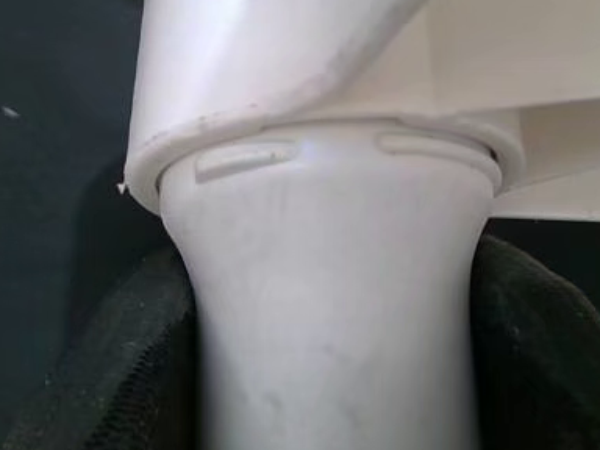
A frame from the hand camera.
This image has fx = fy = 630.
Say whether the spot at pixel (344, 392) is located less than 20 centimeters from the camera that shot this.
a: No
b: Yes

b: Yes

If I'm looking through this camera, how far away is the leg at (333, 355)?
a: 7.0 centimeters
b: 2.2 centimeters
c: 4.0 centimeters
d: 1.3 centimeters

a: 7.0 centimeters

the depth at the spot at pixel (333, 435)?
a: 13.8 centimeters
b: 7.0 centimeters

b: 7.0 centimeters

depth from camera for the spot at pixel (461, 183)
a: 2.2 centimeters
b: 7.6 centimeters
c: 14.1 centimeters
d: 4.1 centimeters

b: 7.6 centimeters

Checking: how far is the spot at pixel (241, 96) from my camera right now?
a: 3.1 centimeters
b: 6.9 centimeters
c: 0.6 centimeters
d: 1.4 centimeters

b: 6.9 centimeters

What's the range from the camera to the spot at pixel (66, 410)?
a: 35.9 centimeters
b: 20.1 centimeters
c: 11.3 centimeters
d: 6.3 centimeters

d: 6.3 centimeters

